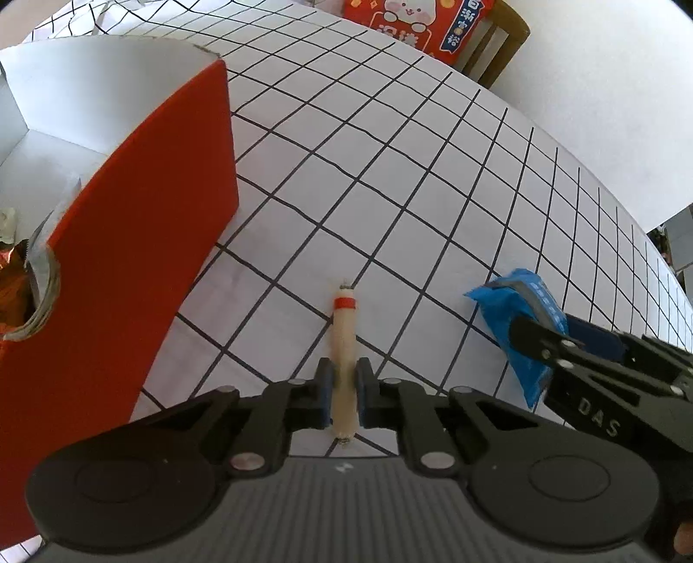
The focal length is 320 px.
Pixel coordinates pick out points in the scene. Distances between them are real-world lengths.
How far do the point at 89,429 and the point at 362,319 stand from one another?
0.504ft

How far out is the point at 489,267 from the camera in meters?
0.21

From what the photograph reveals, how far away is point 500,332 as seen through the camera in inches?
7.32

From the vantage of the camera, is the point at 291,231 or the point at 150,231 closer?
the point at 150,231

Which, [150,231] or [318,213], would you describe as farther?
[318,213]

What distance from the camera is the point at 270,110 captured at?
22.3 cm

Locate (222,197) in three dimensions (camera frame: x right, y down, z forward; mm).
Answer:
(-64, -48, 159)

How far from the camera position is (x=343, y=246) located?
0.639 ft

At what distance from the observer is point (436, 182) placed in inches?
8.98

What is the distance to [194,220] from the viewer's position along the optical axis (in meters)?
0.14

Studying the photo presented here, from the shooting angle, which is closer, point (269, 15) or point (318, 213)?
point (318, 213)

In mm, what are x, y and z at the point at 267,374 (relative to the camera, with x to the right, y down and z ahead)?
(-40, 45, 162)

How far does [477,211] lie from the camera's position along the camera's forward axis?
0.748ft

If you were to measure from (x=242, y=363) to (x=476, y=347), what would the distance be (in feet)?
0.46

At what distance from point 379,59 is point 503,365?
12.17 inches

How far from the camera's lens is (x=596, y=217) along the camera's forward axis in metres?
0.27

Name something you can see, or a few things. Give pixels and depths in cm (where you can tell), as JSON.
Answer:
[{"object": "checked tablecloth", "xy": [390, 173], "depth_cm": 22.2}, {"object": "red box", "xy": [143, 242], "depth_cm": 10.6}, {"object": "sausage stick", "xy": [343, 342]}]

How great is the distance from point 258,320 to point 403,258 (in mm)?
96
